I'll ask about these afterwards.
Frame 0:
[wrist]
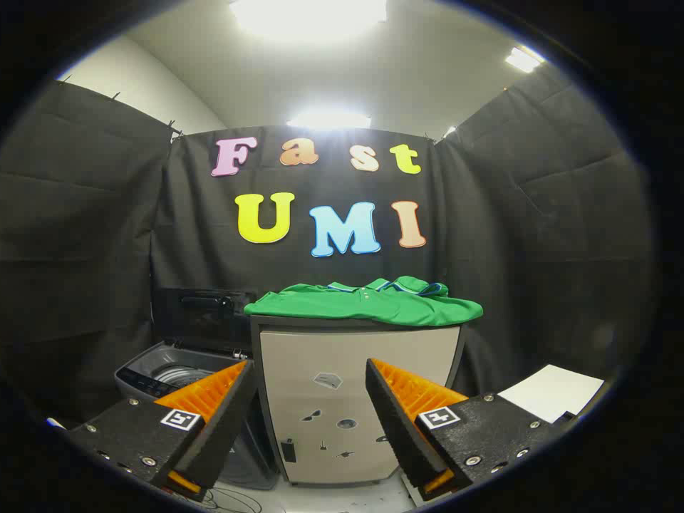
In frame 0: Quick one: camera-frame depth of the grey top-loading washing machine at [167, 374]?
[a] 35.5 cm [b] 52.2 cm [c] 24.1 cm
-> [b]
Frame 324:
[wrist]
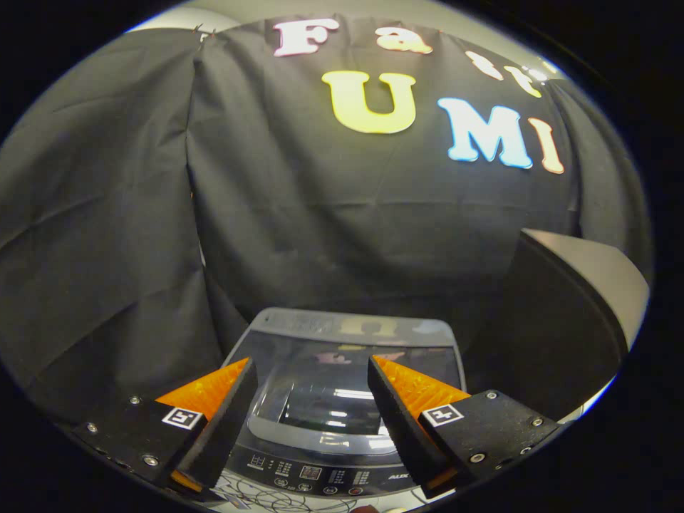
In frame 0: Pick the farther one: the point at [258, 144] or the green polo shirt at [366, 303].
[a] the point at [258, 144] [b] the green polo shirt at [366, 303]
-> [a]
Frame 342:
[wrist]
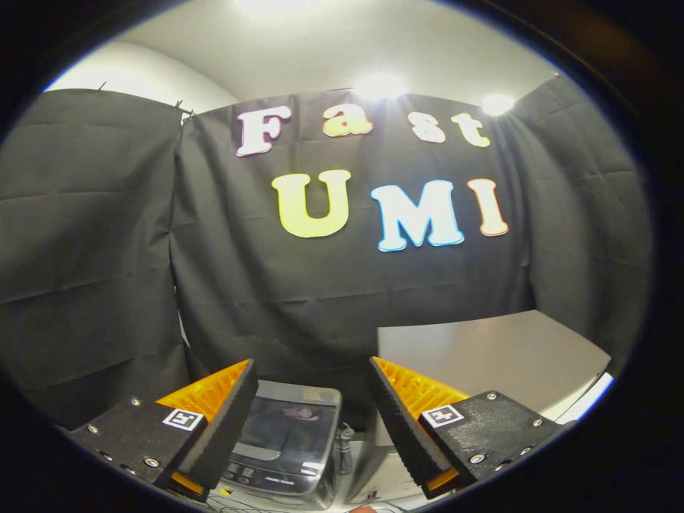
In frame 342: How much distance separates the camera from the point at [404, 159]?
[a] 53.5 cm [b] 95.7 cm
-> [b]
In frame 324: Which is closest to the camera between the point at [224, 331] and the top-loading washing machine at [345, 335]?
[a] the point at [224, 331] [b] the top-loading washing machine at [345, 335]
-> [b]
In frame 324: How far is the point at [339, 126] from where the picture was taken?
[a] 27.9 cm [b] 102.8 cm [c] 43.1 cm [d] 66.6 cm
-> [d]
